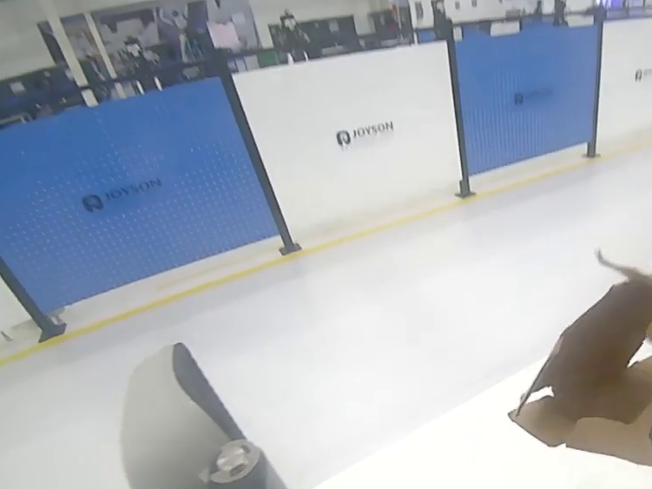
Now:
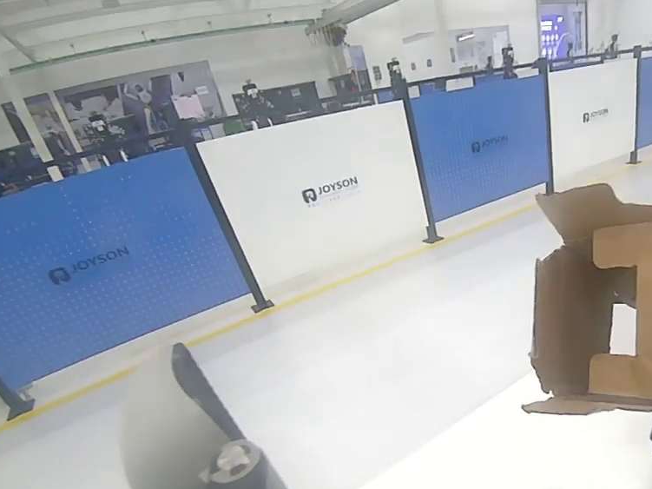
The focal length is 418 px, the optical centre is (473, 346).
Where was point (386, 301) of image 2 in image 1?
[414, 255]
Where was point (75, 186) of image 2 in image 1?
[109, 112]
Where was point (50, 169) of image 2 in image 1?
[85, 93]
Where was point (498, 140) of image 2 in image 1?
[543, 92]
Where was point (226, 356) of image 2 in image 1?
[251, 297]
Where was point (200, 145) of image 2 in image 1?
[235, 77]
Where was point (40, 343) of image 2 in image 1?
[72, 269]
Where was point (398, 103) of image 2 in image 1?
[439, 45]
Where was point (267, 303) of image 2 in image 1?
[295, 246]
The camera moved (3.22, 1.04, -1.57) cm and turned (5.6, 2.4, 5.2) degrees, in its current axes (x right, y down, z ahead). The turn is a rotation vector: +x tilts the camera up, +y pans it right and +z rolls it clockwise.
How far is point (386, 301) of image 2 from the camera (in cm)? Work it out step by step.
In image 1: (414, 255)
Lens distortion: small
Without the rotation = (414, 255) rotated by (-5.6, -2.4, -5.2) degrees = (391, 303)
Shift in x = 391 − 386 = 5 px, too small to triangulate
Depth ≈ 275.5 cm
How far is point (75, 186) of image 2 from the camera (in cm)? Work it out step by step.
In image 1: (109, 112)
Lens distortion: too large to triangulate
Depth ≈ 214.0 cm
